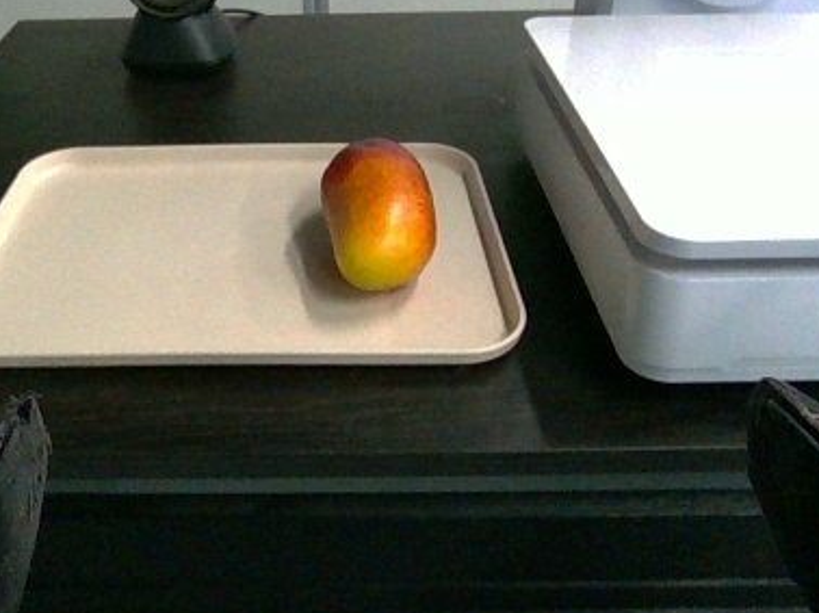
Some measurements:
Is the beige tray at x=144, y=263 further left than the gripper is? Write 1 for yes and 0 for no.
1
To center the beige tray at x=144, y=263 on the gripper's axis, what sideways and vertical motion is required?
10.5 centimeters left / 20.8 centimeters down
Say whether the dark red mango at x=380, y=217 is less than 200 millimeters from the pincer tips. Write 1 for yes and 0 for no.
0
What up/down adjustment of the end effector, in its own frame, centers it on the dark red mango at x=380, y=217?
15.7 centimeters down
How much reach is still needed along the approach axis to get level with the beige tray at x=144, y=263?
34.2 centimeters
